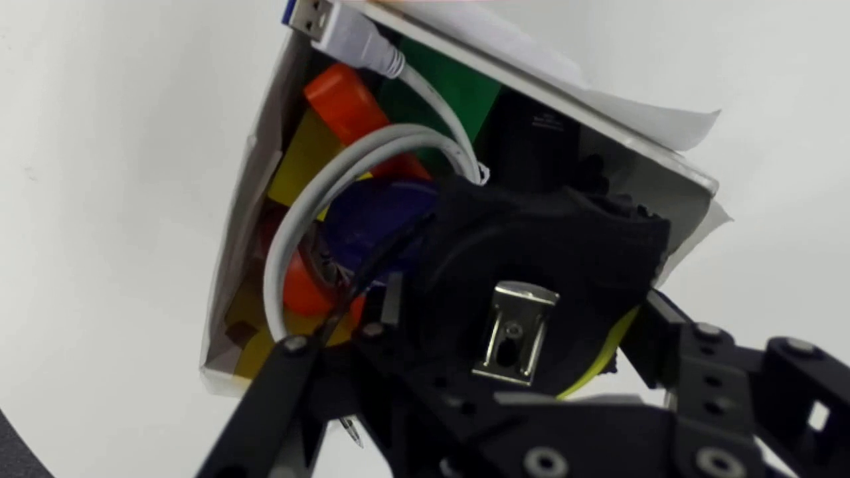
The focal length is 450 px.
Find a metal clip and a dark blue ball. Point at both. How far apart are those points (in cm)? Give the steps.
Metal clip: pixel (524, 299), depth ≈ 13.5 cm
Dark blue ball: pixel (372, 219), depth ≈ 19.7 cm
Difference across the image ≈ 5.8 cm
Depth difference = 19.7 - 13.5 = 6.2 cm
Total distance = √(difference across the image² + depth difference²) = √(5.8² + 6.2²) = 8.5 cm
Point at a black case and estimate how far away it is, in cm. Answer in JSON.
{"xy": [591, 261], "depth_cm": 13.5}
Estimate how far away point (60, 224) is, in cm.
27.9
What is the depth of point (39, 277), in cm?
29.7
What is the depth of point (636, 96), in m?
0.261
